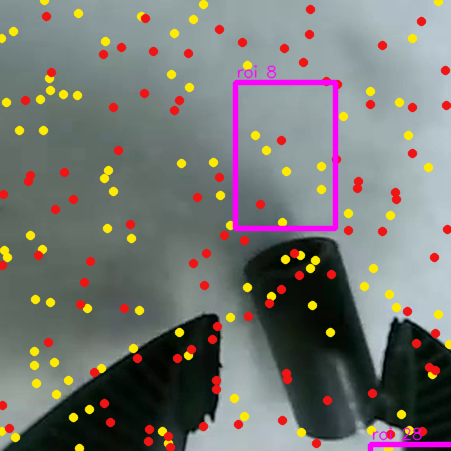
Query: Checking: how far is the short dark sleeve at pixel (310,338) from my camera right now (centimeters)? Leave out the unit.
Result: 11.7
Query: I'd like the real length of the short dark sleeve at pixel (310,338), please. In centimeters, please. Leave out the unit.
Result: 3.4
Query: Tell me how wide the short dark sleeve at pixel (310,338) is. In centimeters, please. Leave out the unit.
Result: 1.6
